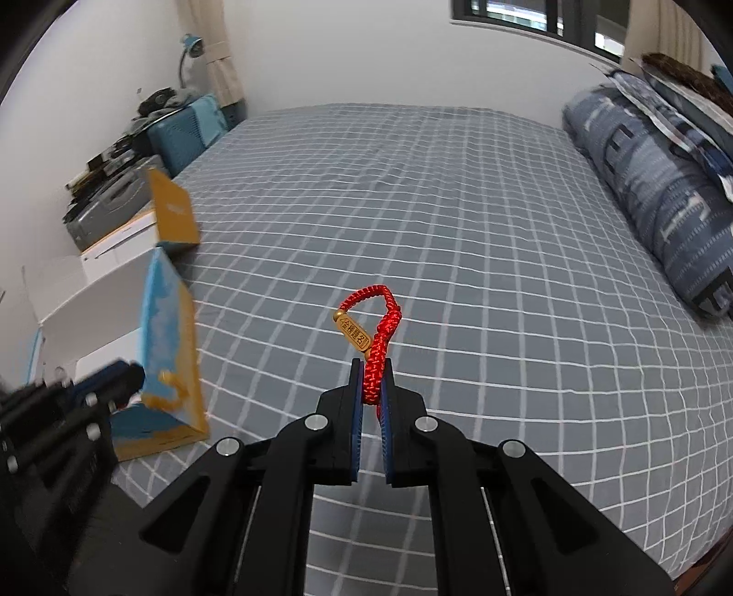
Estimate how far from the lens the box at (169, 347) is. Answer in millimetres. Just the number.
252

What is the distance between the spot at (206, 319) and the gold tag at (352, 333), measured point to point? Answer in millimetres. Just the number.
324

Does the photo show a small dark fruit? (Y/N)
N

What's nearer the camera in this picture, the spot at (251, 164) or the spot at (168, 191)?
spot at (168, 191)

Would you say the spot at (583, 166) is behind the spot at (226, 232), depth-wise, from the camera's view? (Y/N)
Y

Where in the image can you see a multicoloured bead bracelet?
Not in view

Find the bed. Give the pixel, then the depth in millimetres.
(435, 206), 532mm

